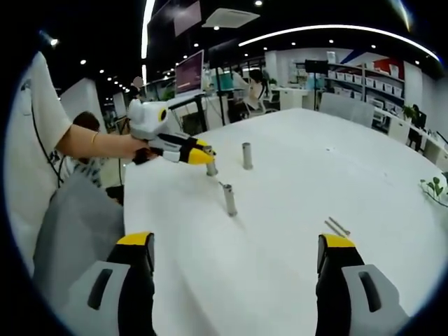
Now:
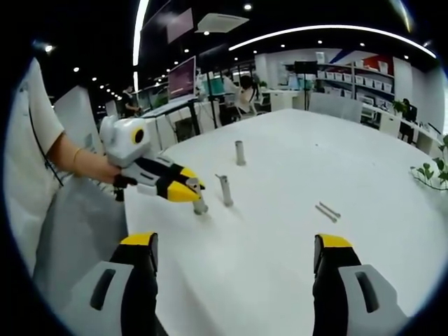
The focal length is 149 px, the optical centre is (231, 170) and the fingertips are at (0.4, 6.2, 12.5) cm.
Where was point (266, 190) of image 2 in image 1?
[273, 198]
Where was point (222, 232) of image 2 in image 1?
[225, 238]
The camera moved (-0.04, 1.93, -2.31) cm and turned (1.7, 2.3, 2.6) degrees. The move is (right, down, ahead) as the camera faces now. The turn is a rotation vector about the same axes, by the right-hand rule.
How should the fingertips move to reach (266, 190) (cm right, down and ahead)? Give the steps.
Same point in image 1: (273, 198)
Lens distortion: too large to triangulate
Estimated depth ≈ 30.1 cm
Right of the camera = (x − centre x) × depth / focal length = (266 − 231) × 30.1 / 149 = 7.1 cm
Down from the camera = (y − centre y) × depth / focal length = (190 − 170) × 30.1 / 149 = 4.0 cm
From the fingertips = (right, down, depth) − fingertips = (7.1, 4.0, 30.1) − (0.4, 6.2, 12.5) = (6.7, -2.2, 17.6) cm
Would the fingertips close on that exact spot? no
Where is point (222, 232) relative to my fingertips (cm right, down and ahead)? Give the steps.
Same point in image 1: (225, 238)
Lens distortion: too large to triangulate
Estimated depth ≈ 22.6 cm
Right of the camera ≈ -1.4 cm
Down from the camera ≈ 10.0 cm
From the fingertips = (right, down, depth) − fingertips = (-1.4, 10.0, 22.6) − (0.4, 6.2, 12.5) = (-1.8, 3.8, 10.1) cm
Would the fingertips close on that exact spot? no
